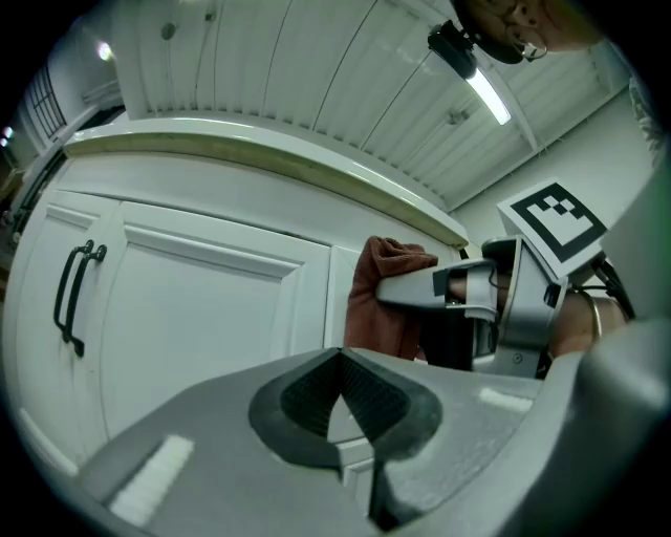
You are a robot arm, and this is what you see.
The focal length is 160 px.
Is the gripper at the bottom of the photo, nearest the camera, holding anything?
No, there is nothing to be seen between its dark jaws.

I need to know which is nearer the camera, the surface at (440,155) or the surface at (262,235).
the surface at (262,235)

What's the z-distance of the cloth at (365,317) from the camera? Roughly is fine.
about 15 cm

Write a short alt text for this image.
Gripper's view of a white cabinet with a brown cloth held up beside it.

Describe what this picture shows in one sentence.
A wide-angle view past a grey gripper shows a white cabinet with black handles, a second hand-held gripper with a reddish-brown cloth beside the cabinet, and part of a person's face at the top right under a white ceiling.

